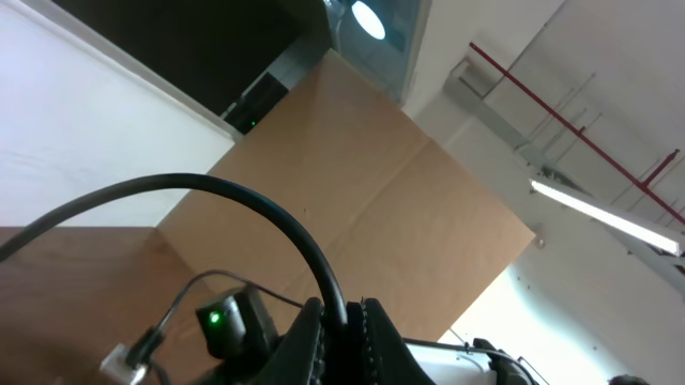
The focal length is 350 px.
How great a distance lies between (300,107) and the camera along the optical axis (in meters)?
1.035

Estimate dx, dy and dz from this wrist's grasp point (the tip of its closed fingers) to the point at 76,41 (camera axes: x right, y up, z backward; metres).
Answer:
(-0.388, 0.254, -0.402)

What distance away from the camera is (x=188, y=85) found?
863 millimetres

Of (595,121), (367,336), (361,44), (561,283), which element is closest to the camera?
(367,336)

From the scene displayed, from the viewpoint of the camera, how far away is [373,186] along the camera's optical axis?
3.342 ft

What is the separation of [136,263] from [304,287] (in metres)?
0.440

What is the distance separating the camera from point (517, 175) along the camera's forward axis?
3442 millimetres

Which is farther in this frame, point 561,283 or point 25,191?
point 561,283

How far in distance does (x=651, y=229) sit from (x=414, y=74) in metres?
2.053

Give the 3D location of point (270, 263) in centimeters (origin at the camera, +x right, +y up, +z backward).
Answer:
(-22.2, -20.8, -102.5)

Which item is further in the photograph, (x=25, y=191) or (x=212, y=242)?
(x=212, y=242)

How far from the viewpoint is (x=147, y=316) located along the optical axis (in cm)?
73.4

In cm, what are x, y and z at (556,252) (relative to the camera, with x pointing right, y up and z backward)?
(205.8, -58.5, -336.9)

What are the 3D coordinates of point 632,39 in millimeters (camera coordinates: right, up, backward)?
(1894, 1019, -2272)

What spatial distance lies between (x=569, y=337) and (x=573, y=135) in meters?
1.922

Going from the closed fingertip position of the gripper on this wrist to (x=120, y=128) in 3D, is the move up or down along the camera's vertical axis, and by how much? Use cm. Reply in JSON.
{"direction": "up", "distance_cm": 15.9}

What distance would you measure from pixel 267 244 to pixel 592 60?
9.393 feet

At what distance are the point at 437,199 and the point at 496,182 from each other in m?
2.752

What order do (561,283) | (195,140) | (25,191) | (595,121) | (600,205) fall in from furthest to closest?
1. (561,283)
2. (595,121)
3. (600,205)
4. (195,140)
5. (25,191)

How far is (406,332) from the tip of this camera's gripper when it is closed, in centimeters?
97.8

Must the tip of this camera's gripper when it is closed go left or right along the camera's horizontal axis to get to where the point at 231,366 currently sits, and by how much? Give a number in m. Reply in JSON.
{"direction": "left", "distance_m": 0.126}

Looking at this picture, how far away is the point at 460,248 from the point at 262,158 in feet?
2.095

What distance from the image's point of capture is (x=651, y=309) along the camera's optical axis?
3252 mm

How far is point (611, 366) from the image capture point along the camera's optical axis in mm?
3253

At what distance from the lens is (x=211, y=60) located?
871 millimetres

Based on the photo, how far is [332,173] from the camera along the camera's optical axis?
1.028 metres

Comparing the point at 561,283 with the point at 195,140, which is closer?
the point at 195,140
